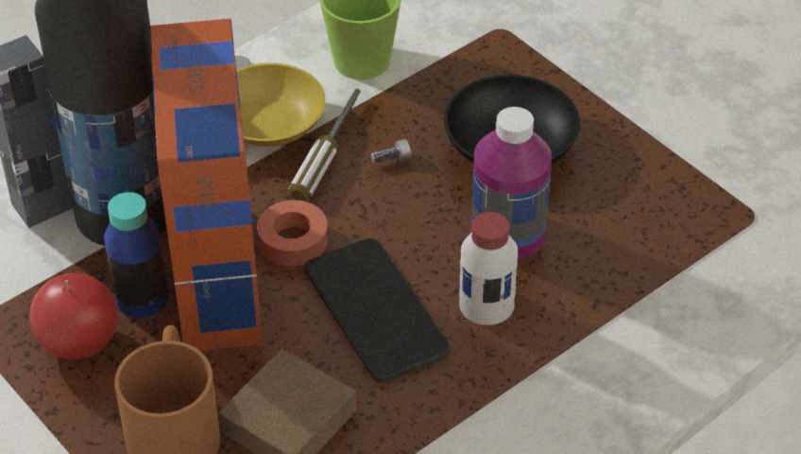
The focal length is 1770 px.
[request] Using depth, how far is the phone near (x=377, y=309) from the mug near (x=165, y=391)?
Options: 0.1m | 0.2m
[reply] 0.2m
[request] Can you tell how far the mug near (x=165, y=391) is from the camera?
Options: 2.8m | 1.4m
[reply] 1.4m
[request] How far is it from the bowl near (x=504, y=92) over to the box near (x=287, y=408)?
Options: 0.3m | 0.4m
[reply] 0.4m
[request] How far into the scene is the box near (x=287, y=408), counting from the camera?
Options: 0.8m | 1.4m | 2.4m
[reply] 1.4m
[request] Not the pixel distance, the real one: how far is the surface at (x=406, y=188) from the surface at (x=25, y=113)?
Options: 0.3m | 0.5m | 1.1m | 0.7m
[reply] 0.3m
